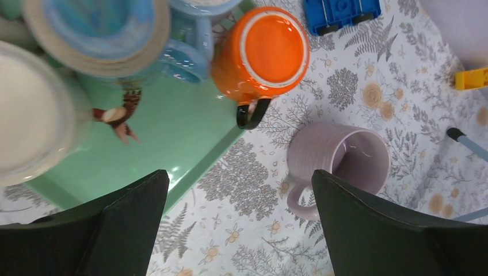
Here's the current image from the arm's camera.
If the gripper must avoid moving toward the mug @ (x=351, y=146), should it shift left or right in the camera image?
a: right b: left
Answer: b
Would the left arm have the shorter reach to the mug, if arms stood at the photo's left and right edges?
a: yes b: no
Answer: b
